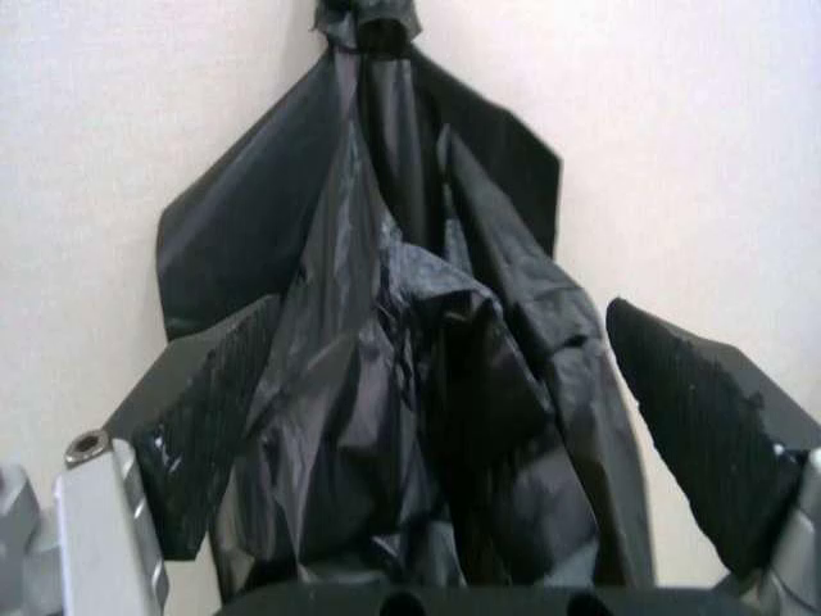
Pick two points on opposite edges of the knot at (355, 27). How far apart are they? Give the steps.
True size ≈ 6.0 cm
Opposite edges: (316, 27), (420, 27)
Size in pixels = 420 - 316 = 104 px
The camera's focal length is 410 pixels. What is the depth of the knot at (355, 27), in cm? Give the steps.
Depth = focal length · true size / size in pixels = 410 · 6.0 / 104 = 23.7 cm
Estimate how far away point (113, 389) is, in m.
0.26
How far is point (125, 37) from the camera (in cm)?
22.1
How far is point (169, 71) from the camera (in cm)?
23.2
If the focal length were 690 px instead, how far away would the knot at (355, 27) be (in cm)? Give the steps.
Depth = focal length · true size / size in pixels = 690 · 6.0 / 104 = 39.8 cm
